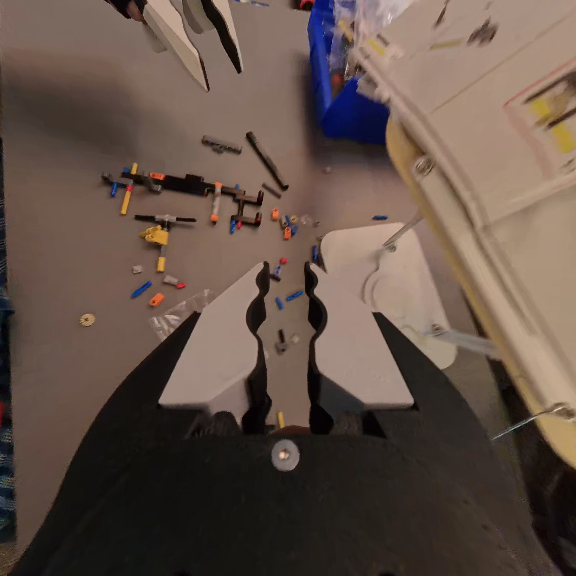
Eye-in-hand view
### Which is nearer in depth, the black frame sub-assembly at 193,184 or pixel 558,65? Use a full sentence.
Between pixel 558,65 and the black frame sub-assembly at 193,184, the nearer to the camera turns out to be pixel 558,65.

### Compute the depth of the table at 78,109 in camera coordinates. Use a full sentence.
In camera coordinates, the table at 78,109 has a depth of 31.2 cm.

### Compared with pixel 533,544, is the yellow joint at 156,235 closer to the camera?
nope

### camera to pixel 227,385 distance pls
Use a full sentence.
Pixel 227,385 is at a depth of 6.7 cm.

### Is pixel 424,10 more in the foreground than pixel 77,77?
yep

